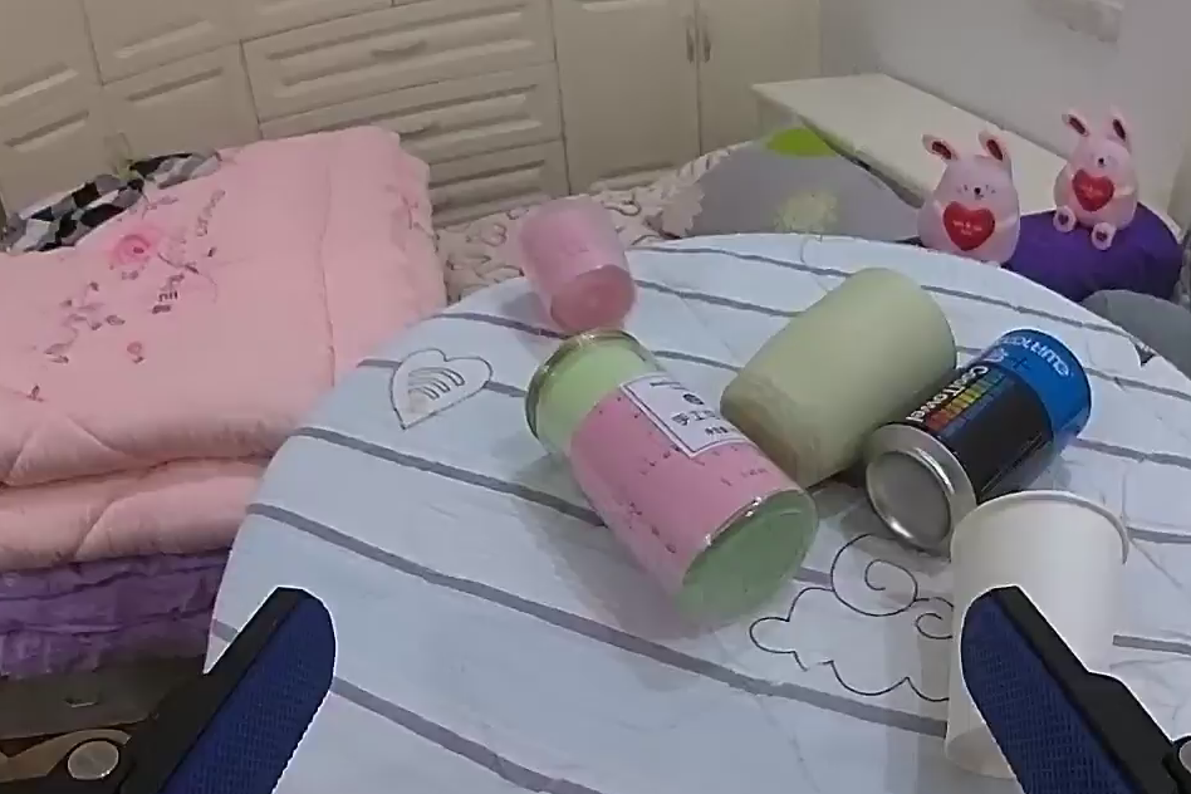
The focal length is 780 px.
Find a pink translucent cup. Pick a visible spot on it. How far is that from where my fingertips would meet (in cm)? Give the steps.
Where the fingertips would meet: at (642, 576), depth ≈ 13.1 cm
Pink translucent cup: at (572, 258), depth ≈ 44.9 cm
Ahead = object depth - fingertip depth = 44.9 - 13.1 = 31.8 cm
Right of the fingertips ≈ -4.1 cm
Down from the fingertips ≈ -10.3 cm
Total distance = √(ahead² + right² + down²) = √(31.8² + (-4.1)² + (-10.3)²) = 33.7 cm
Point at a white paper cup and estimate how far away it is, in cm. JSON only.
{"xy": [1060, 547], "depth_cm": 23.2}
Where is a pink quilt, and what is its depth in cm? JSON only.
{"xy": [97, 400], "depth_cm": 69.8}
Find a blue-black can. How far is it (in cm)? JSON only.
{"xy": [1005, 416], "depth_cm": 30.3}
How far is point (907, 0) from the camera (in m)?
1.65
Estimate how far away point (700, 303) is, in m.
0.49
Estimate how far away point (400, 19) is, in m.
1.69
